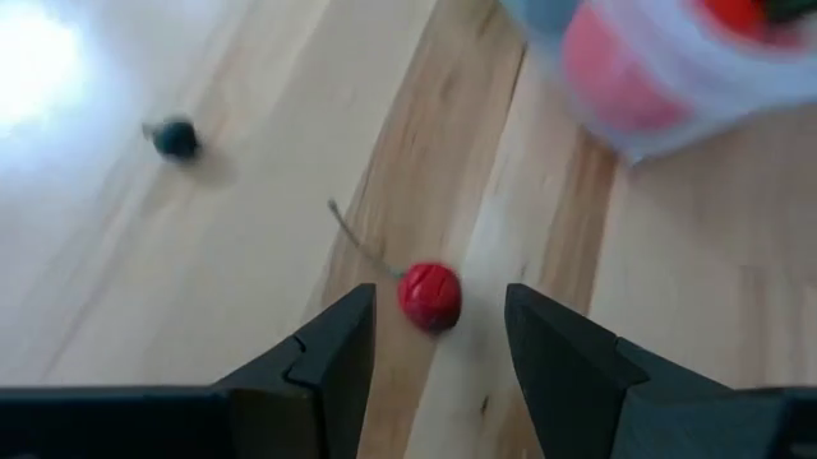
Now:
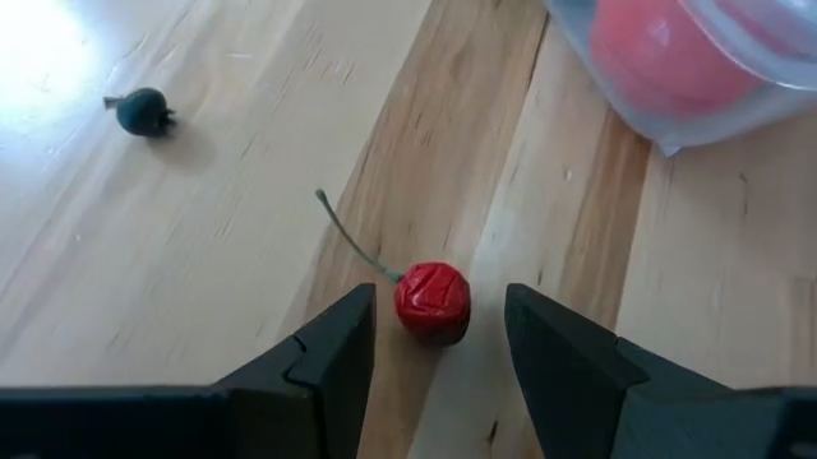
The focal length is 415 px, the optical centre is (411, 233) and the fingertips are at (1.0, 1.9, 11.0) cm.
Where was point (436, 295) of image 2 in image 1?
[432, 289]
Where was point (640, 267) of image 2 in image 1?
[609, 260]
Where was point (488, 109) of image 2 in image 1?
[474, 126]
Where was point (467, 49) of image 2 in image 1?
[455, 74]
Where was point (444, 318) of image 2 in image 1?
[440, 307]
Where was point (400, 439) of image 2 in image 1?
[405, 412]
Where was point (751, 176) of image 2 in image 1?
[701, 179]
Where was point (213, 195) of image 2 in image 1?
[237, 209]
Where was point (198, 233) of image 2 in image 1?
[225, 242]
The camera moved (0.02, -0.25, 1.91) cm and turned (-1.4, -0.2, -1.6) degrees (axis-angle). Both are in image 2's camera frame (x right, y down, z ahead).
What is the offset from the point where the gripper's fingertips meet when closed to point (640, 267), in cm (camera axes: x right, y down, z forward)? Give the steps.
Same point in image 1: (609, 260)
Lens distortion: small
With the camera's turn undone = (609, 260) rotated by (1.4, 0.2, 1.6) degrees = (610, 255)
Parallax in x = 610 − 640 = -30 px
Pixels from centre = 610 − 411 = 199 px
Depth = (focal length × move right − pixels from centre × move ahead) ÷ parallax = (415 × 0.02 − 199 × 1.91) ÷ (-30) = (8.3 − 380.09) ÷ (-30) = -371.79 ÷ (-30) = 12.4 cm
Right of the camera = (x − centre x) × depth ÷ focal length = (640 − 411) × 12.4 ÷ 415 = 6.8 cm
Down from the camera = (y − centre y) × depth ÷ focal length = (267 − 233) × 12.4 ÷ 415 = 1.0 cm
Offset = (right, down, depth) − fingertips = (6.8, 1.0, 12.4) − (1.0, 1.9, 11.0) = (5.8, -0.9, 1.4) cm
Is that point where the fingertips would close? no
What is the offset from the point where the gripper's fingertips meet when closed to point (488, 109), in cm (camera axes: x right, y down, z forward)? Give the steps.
Same point in image 1: (474, 126)
Lens distortion: small
With the camera's turn undone = (474, 126) rotated by (1.4, 0.2, 1.6) degrees = (479, 117)
Parallax in x = 479 − 488 = -9 px, too small to triangulate
Depth by eye ≈ 13.9 cm
Right of the camera = (x − centre x) × depth ÷ focal length = (488 − 411) × 13.9 ÷ 415 = 2.6 cm
Down from the camera = (y − centre y) × depth ÷ focal length = (109 − 233) × 13.9 ÷ 415 = -4.2 cm
Offset = (right, down, depth) − fingertips = (2.6, -4.2, 13.9) − (1.0, 1.9, 11.0) = (1.6, -6.1, 2.9) cm
Is that point where the fingertips would close? no
